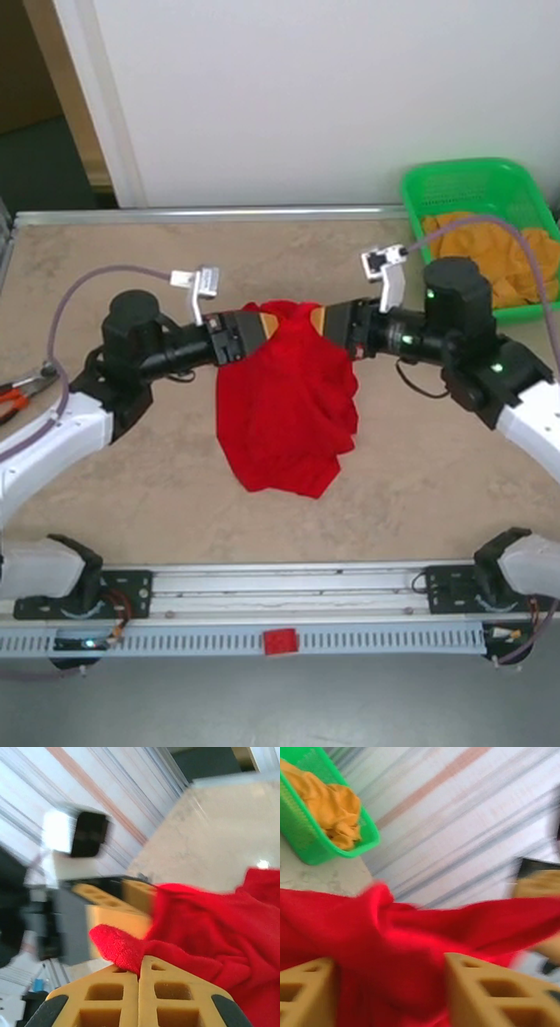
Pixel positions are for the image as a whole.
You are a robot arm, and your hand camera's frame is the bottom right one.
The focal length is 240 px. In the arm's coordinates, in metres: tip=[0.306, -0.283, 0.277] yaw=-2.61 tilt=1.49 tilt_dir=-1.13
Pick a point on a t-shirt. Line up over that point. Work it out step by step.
T-shirt: pixel (377, 927)
Where the gripper would land: (389, 964)
Offset right in the picture ≈ -0.014 m
Offset up in the picture ≈ 0.005 m
Picture right, in the arm's axes = (cos(yaw), sin(yaw)) = (cos(-2.61), sin(-2.61)) = (-0.862, -0.507)
Picture up, in the arm's axes = (-sin(yaw), cos(yaw)) = (0.507, -0.862)
Move = offset right × picture right + offset up × picture up = -0.014 × (-0.862, -0.507) + 0.005 × (0.507, -0.862) = (0.015, 0.003) m
Target = tip + move = (0.306, -0.283) + (0.015, 0.003) = (0.321, -0.280) m
Length of the move = √(0.015² + 0.003²) = 0.015 m
Lined up before the move (within 0.02 m)? 0.015 < 0.02, so yes
